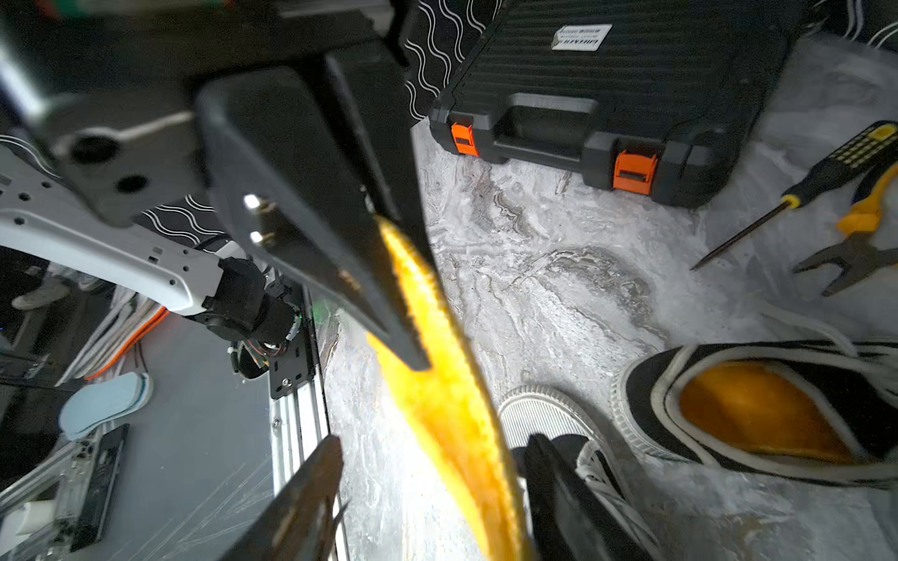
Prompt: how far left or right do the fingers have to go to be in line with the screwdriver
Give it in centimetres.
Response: Right 33.4 centimeters

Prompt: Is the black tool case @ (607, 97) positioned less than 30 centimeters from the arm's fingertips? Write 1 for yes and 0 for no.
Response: 0

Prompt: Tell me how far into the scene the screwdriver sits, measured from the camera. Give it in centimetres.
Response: About 28.8 centimeters

